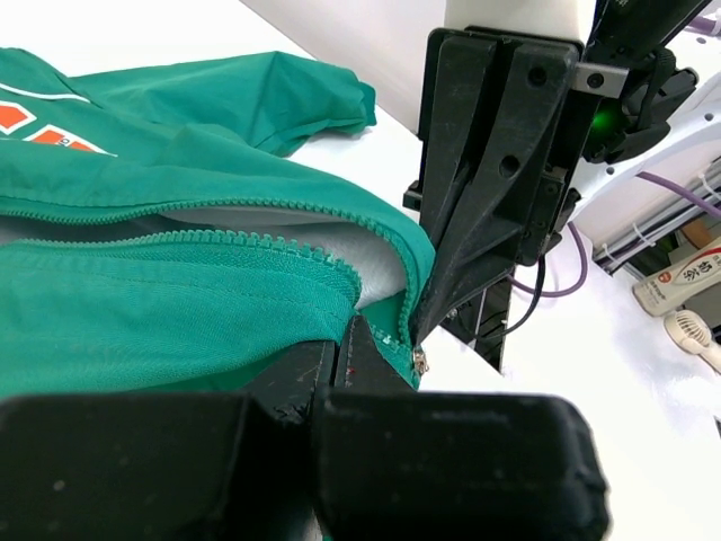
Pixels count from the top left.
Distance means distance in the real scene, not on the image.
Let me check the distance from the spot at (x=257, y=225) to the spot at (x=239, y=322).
63 mm
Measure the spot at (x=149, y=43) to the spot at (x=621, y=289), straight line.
765 mm
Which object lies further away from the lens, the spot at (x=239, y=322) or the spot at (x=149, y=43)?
the spot at (x=149, y=43)
